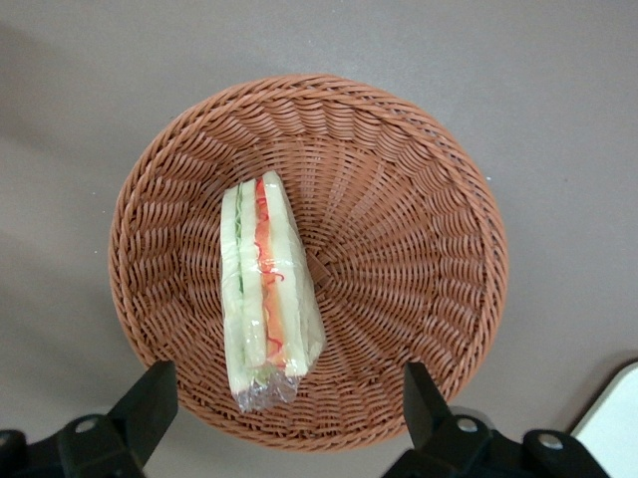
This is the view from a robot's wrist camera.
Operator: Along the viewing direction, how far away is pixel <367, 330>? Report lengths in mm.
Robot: About 331 millimeters.
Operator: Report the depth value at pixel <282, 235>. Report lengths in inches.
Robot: 10.1 inches from the camera.
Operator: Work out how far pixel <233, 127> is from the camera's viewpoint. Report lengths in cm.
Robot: Close to 27.4 centimeters.
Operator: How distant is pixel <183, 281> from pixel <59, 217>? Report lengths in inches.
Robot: It comes to 4.8 inches.
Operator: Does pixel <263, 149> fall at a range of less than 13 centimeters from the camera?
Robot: no
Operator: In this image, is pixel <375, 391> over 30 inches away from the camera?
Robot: no
